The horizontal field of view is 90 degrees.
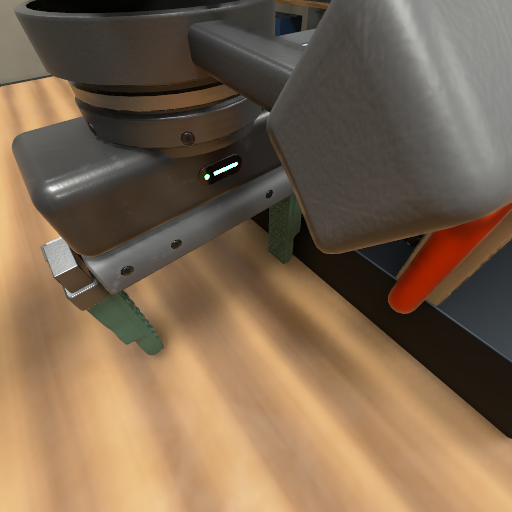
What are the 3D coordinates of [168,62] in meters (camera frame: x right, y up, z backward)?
(-0.020, 0.044, -0.057)

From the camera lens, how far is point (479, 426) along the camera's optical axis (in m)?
0.141

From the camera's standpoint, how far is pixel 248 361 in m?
0.166

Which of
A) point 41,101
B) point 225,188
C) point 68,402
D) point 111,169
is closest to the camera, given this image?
point 111,169

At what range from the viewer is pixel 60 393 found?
0.509 feet

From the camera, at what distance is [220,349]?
0.561ft

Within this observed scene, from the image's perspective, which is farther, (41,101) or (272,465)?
(41,101)

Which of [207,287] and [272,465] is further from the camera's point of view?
[207,287]

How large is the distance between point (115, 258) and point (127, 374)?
0.357 feet

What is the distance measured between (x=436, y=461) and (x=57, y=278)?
0.198m

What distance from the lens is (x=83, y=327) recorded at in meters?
0.183

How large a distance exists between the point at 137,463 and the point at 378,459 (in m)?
0.126

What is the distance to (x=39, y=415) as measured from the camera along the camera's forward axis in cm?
14.8

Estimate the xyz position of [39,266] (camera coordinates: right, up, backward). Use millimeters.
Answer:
(-187, -9, -219)

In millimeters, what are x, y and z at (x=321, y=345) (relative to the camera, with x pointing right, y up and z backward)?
(44, -60, -172)

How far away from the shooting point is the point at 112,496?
12.5 centimetres

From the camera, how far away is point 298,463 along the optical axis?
0.132 metres

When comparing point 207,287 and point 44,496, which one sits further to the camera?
point 207,287

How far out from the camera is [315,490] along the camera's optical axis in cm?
12.6

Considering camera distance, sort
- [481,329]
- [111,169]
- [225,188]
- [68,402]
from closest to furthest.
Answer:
[111,169], [225,188], [481,329], [68,402]

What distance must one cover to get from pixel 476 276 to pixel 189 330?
181 millimetres
